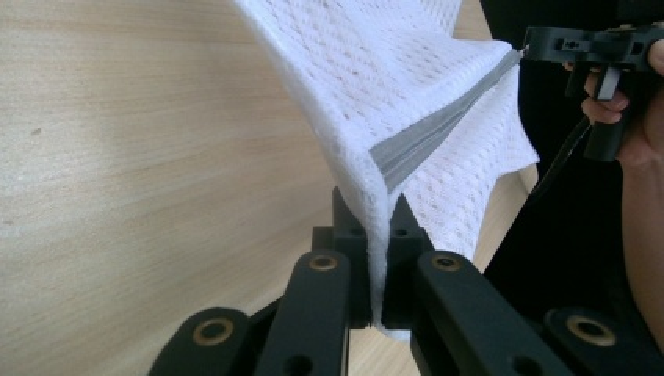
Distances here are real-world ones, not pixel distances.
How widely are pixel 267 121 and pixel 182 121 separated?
1.51 inches

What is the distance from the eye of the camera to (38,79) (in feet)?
0.302

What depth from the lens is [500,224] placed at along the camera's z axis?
354 millimetres

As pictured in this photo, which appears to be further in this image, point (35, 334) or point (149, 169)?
point (149, 169)

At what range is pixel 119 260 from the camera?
97 millimetres

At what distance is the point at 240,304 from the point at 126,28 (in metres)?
0.101

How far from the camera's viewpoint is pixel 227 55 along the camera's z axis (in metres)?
0.140

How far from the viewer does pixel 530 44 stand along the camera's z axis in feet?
0.816

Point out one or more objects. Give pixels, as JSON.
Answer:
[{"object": "band", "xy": [423, 137]}]

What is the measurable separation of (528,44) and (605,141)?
124 mm

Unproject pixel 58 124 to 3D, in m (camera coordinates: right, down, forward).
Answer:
(-0.076, -0.018, 0.093)

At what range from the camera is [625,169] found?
0.318m

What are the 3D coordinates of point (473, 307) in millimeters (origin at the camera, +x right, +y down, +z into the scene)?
(24, 20, 57)

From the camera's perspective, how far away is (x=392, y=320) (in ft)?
0.271

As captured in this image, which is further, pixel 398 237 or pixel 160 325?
pixel 160 325

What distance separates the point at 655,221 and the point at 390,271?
376 millimetres

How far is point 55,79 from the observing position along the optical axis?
95 millimetres

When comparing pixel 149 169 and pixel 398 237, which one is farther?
pixel 149 169
